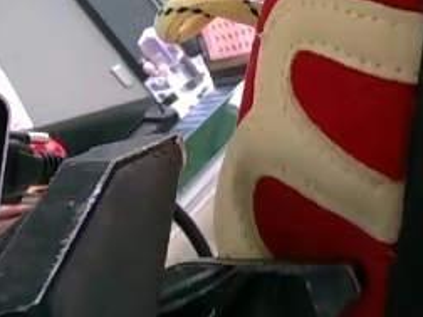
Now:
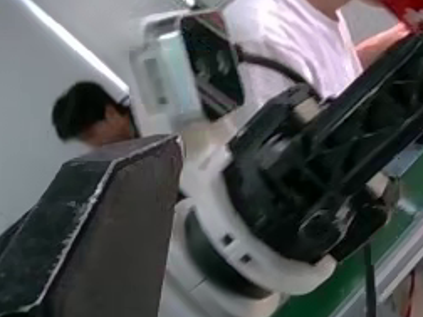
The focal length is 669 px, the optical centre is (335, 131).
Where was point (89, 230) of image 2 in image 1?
on the gripper
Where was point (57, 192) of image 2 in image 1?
on the gripper
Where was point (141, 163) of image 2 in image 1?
on the gripper
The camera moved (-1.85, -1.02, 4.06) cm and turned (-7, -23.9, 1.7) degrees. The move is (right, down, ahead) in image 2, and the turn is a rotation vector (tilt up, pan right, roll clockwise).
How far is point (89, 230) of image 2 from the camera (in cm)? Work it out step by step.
Match in image 1: it moves with the camera, so can't triangulate
Depth by eye ≈ 6.7 cm
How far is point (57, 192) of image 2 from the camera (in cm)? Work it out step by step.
Match in image 1: it moves with the camera, so can't triangulate
Depth by eye ≈ 7.3 cm
